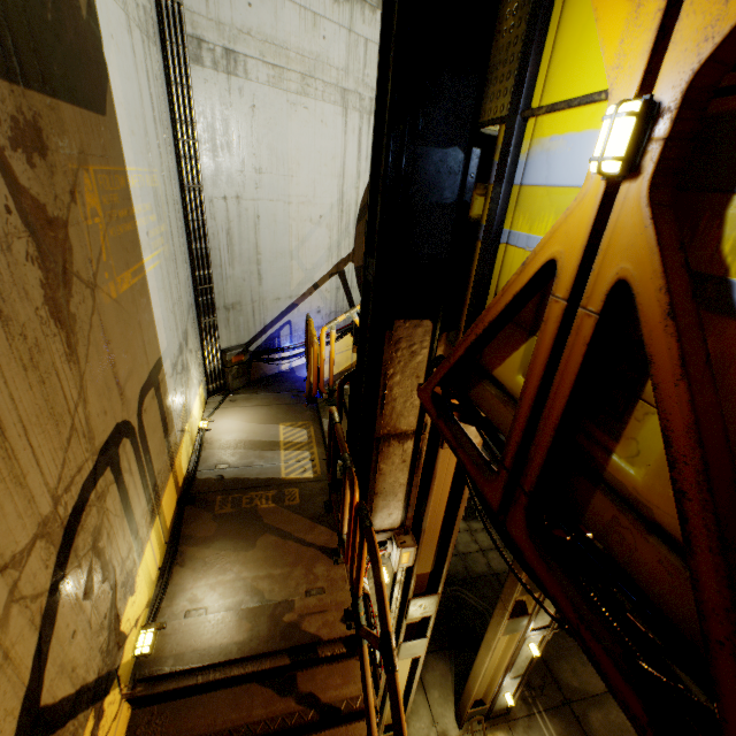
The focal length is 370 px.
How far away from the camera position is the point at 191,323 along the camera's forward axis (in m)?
5.61

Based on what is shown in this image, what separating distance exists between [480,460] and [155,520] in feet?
11.1

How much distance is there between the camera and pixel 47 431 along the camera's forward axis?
6.68ft

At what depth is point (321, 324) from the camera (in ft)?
27.1

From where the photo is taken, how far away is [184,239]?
5355mm

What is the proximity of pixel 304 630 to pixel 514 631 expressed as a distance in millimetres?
4408

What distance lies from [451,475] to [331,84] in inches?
264

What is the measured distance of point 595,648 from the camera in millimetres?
1304

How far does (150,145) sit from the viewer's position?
3951 mm

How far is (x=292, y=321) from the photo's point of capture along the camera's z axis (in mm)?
7594

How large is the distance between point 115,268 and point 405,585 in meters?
4.91

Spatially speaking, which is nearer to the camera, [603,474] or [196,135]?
[603,474]

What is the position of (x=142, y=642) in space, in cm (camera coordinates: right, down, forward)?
(-191, 231, 311)

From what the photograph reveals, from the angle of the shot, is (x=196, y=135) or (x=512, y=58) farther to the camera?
(x=196, y=135)

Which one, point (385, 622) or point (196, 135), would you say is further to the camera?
point (196, 135)

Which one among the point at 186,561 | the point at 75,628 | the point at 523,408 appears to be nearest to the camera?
the point at 523,408

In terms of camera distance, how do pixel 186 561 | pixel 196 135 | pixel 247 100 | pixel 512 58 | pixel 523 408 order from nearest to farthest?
pixel 523 408
pixel 512 58
pixel 186 561
pixel 196 135
pixel 247 100

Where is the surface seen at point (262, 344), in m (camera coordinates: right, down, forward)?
(-2.07, -0.46, 7.23)

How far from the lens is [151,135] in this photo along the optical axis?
4.00 meters

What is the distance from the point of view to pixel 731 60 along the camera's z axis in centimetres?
93

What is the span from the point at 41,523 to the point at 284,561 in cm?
248

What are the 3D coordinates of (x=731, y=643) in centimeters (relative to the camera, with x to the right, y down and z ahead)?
(89, 68, 90)

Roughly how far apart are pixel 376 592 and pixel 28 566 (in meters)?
1.95
